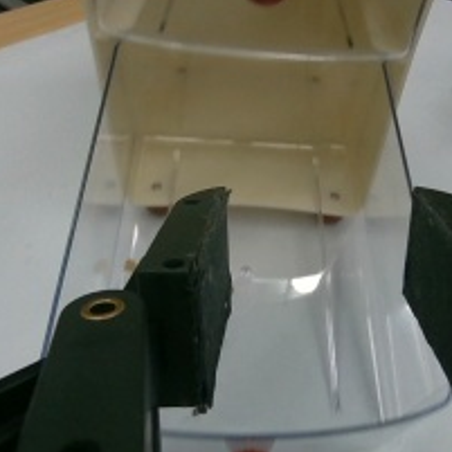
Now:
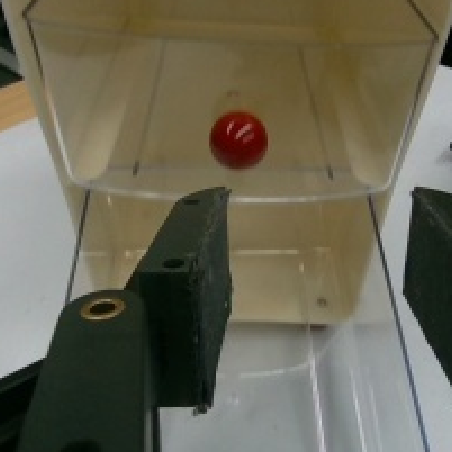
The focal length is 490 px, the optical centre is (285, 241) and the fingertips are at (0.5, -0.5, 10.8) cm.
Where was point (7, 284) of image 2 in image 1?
[25, 173]
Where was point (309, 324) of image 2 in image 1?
[321, 215]
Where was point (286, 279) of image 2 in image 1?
[300, 175]
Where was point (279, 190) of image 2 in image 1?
[300, 47]
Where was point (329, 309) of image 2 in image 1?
[341, 202]
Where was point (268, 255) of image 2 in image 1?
[283, 149]
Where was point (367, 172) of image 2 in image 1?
[385, 41]
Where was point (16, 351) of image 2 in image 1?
[30, 241]
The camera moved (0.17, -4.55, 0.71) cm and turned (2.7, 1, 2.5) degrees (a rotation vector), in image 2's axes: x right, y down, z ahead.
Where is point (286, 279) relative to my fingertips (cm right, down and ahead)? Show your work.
Same point in image 1: (300, 175)
Lens distortion: small
Without the rotation = (300, 175) rotated by (-2.7, -1, -2.5) degrees = (289, 198)
Shift in y = 198 - 279 = -81 px
Pixels from centre = 198 - 241 = -43 px
Depth = (focal length * move down - pixels from centre * move ahead) / shift = (490 * (-4.55) - (-43) * 0.71) / (-81) = (-2229.5 - (-30.53)) / (-81) = -2198.97 / (-81) = 27.1 cm
Right of the camera = (x - centre x) * depth / focal length = (286 - 285) * 27.1 / 490 = 0.1 cm
Down from the camera = (y - centre y) * depth / focal length = (279 - 241) * 27.1 / 490 = 2.1 cm
From the fingertips = (right, down, depth) - fingertips = (0.1, 2.1, 27.1) - (0.5, -0.5, 10.8) = (-0.4, 2.6, 16.3) cm
Would closing now pinch that exact spot? no
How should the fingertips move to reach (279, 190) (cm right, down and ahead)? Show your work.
Same point in image 1: (300, 47)
Lens distortion: small
Without the rotation = (300, 47) rotated by (-2.7, -1, -2.5) degrees = (283, 73)
Shift in y = 73 - 190 = -117 px
Pixels from centre = 73 - 241 = -168 px
Depth = (focal length * move down - pixels from centre * move ahead) / shift = (490 * (-4.55) - (-168) * 0.71) / (-117) = (-2229.5 - (-119.28)) / (-117) = -2110.22 / (-117) = 18.0 cm
Right of the camera = (x - centre x) * depth / focal length = (279 - 285) * 18.0 / 490 = -0.2 cm
Down from the camera = (y - centre y) * depth / focal length = (190 - 241) * 18.0 / 490 = -1.9 cm
From the fingertips = (right, down, depth) - fingertips = (-0.2, -1.9, 18.0) - (0.5, -0.5, 10.8) = (-0.7, -1.4, 7.2) cm
Would closing now pinch that exact spot? no
